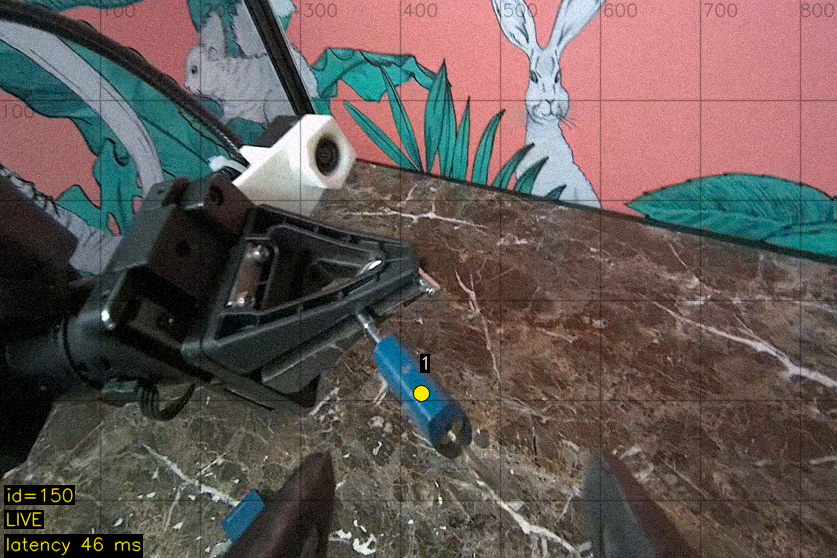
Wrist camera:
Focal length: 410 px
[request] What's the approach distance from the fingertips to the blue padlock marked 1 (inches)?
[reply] 1.4 in.
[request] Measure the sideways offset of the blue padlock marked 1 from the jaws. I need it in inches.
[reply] Left: 0.4 in.
